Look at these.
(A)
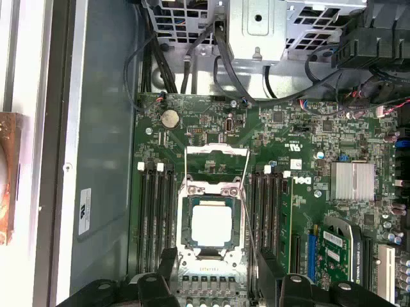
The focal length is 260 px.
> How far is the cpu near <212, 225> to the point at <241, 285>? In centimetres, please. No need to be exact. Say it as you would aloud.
seven centimetres
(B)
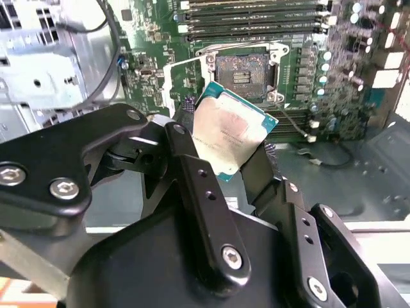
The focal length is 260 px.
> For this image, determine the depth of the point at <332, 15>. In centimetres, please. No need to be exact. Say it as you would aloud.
twenty-four centimetres
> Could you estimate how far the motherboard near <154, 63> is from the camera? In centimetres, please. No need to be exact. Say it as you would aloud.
twenty-nine centimetres
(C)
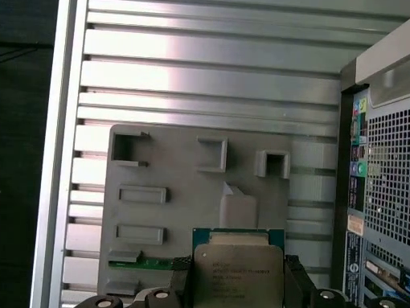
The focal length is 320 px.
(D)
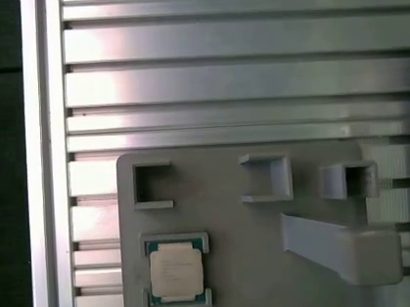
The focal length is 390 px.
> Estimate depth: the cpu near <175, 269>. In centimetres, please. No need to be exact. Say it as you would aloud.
thirty-two centimetres
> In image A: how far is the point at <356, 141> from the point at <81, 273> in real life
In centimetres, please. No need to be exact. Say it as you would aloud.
thirty centimetres
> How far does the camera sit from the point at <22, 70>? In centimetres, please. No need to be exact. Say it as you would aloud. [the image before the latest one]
one hundred twenty-six centimetres
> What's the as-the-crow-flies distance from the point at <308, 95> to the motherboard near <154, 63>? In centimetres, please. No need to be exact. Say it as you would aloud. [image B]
nineteen centimetres
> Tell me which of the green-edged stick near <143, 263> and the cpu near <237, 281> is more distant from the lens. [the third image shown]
the green-edged stick
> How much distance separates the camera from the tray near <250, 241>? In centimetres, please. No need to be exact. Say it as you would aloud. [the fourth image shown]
thirty-four centimetres
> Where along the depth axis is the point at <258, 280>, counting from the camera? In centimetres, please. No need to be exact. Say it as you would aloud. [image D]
thirty-four centimetres
